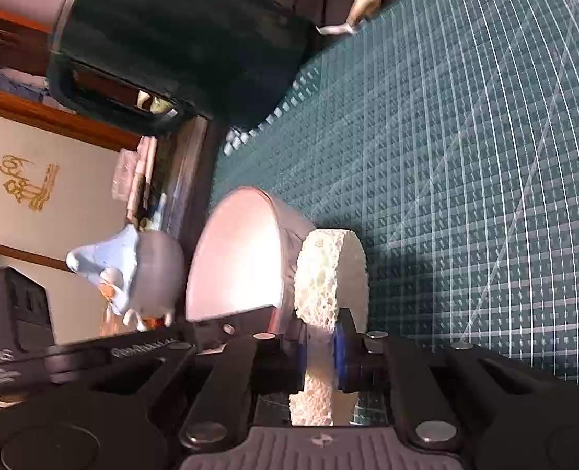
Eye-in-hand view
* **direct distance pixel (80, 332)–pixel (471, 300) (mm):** 1762
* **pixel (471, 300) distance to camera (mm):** 158
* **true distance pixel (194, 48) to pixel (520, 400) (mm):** 340
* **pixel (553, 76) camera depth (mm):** 139
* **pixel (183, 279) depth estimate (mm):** 444
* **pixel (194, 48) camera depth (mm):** 306
